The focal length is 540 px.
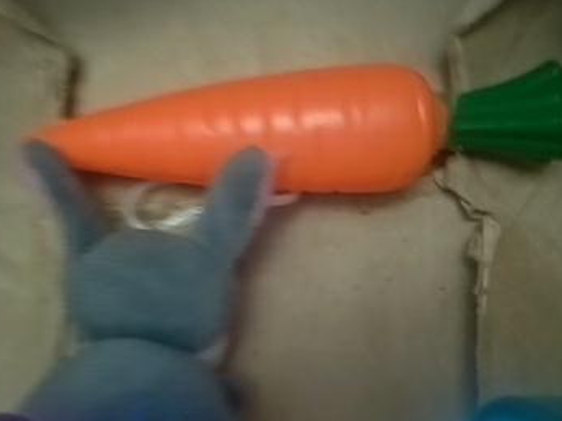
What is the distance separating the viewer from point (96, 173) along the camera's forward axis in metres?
0.129

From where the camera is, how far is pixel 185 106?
0.123m

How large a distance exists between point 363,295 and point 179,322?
0.179 ft

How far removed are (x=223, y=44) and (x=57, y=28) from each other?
1.63 inches

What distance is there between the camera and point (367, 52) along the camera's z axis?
139mm

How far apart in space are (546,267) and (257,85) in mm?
88

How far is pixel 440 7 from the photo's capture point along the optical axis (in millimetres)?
141

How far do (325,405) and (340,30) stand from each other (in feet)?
0.315

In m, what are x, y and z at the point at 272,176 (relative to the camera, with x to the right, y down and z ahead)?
(-0.002, -0.008, 0.121)

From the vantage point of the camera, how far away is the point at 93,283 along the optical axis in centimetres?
10.3

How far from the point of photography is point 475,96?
13.5 cm

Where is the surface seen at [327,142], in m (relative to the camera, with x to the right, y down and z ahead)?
(0.010, -0.015, 0.123)

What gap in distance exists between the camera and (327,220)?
13.9 cm

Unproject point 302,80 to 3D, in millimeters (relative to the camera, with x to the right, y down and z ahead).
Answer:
(5, -30, 126)

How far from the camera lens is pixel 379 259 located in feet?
0.459

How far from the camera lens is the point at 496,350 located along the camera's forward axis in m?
0.142

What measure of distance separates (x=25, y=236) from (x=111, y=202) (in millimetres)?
24

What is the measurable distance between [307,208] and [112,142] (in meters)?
0.050
